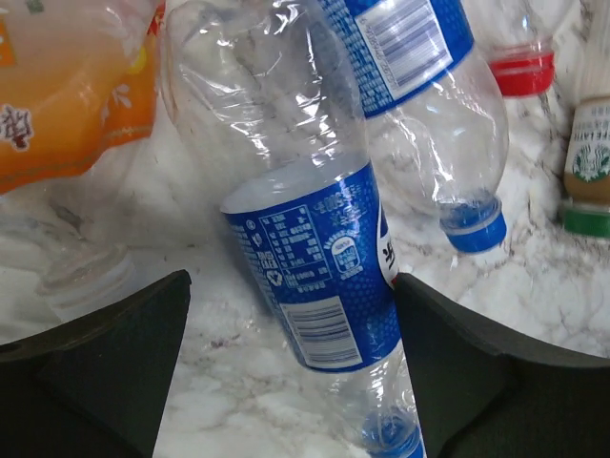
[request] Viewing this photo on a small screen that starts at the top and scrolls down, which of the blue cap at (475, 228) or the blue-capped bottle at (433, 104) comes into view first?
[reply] the blue-capped bottle
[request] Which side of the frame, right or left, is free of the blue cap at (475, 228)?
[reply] left
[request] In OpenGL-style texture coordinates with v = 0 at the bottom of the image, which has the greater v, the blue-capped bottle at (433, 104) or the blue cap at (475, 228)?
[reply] the blue-capped bottle
